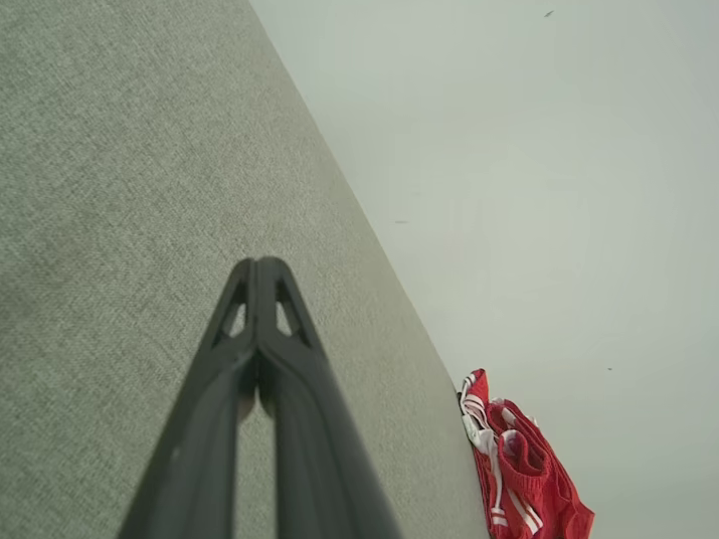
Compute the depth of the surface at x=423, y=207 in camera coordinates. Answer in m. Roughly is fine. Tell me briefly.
The depth of the surface at x=423, y=207 is 0.64 m.
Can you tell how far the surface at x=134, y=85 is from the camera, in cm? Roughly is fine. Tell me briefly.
The surface at x=134, y=85 appears at a camera distance of 17 cm.
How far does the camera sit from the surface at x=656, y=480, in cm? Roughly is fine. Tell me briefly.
Along the camera's viewing axis, the surface at x=656, y=480 is 99 cm out.
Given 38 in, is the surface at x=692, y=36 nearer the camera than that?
Yes.
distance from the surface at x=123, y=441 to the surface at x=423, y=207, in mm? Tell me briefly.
The distance from the surface at x=123, y=441 to the surface at x=423, y=207 is 538 mm.
